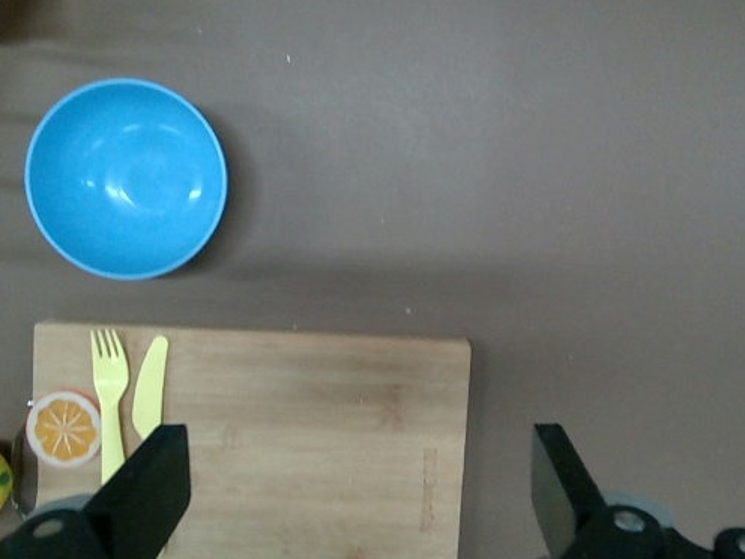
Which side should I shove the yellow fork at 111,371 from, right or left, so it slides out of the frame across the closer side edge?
Right
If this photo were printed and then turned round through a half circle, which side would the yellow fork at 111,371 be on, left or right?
Right
